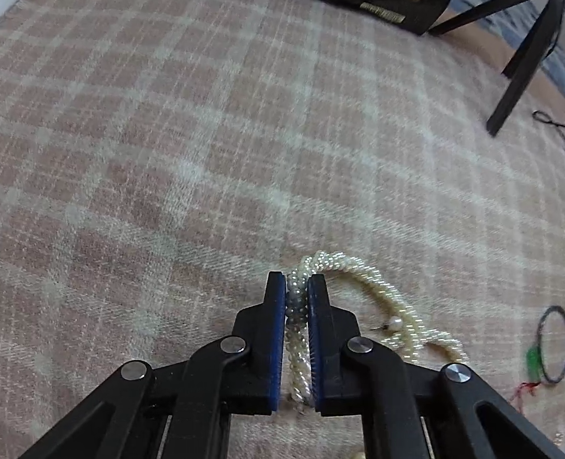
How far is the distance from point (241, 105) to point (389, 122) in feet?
0.33

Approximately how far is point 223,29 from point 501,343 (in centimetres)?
29.8

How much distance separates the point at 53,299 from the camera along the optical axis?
12.1cm

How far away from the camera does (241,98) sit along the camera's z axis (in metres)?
0.18

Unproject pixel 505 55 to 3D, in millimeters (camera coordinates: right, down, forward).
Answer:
(303, -230, 306)

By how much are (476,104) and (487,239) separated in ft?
0.46

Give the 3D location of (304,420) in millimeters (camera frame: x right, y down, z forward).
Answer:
(10, 93, 135)

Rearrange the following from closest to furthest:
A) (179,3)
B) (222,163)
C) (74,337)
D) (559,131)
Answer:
(74,337) < (222,163) < (179,3) < (559,131)

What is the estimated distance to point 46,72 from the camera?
0.498ft

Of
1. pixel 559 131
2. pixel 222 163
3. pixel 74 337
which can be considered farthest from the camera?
pixel 559 131

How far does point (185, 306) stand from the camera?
0.14m

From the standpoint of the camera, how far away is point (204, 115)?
17.0 cm

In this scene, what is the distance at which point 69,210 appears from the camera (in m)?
0.14

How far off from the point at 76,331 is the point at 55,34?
21.1 cm

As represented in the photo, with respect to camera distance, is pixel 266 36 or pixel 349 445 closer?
pixel 349 445

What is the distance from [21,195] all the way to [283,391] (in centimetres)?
16.7

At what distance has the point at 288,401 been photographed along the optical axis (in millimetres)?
136

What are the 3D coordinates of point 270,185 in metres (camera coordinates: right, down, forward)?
(-0.006, -0.023, 0.167)

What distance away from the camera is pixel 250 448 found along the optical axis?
0.408ft

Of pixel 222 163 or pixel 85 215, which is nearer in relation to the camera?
pixel 85 215

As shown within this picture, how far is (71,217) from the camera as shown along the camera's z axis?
13.4 centimetres

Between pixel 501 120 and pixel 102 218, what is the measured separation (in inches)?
12.77

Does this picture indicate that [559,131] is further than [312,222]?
Yes
